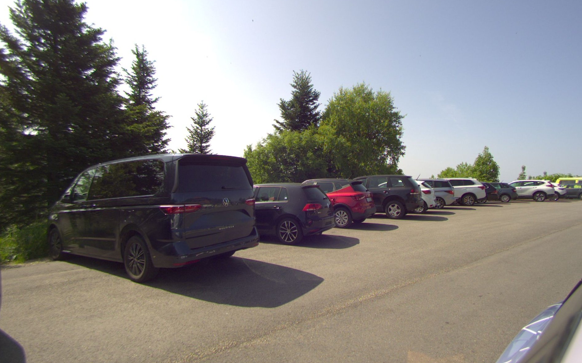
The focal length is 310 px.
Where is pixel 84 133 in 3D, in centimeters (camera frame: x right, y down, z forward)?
(-653, -147, 957)

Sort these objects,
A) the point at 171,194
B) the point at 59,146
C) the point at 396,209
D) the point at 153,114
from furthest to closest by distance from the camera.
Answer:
the point at 153,114
the point at 396,209
the point at 59,146
the point at 171,194

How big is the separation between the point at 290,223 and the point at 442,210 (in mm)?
10814

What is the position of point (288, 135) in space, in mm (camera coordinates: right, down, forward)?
(-165, -2635, 18371)

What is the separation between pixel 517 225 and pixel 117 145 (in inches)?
541

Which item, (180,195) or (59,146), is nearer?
(180,195)

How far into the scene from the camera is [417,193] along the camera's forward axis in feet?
38.2

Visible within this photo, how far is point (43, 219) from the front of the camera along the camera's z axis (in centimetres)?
683

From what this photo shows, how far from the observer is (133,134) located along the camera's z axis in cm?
1077

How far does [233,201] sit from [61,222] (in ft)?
12.5

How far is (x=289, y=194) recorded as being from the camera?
7290 mm

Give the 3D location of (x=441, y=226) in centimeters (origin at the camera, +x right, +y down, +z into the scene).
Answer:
(475, 137, 977)

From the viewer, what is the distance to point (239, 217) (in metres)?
5.06

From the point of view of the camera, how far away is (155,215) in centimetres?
428

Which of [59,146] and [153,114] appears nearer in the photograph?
[59,146]

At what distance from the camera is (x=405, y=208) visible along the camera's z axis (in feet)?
38.8

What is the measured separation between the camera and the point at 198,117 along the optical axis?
21.0 metres

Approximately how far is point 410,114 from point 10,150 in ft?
74.1

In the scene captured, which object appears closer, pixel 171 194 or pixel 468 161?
pixel 171 194

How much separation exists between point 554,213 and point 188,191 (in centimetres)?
1567

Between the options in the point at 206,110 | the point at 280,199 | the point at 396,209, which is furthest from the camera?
the point at 206,110

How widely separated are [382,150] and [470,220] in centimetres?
1474

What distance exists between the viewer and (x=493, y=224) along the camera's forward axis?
10.1m
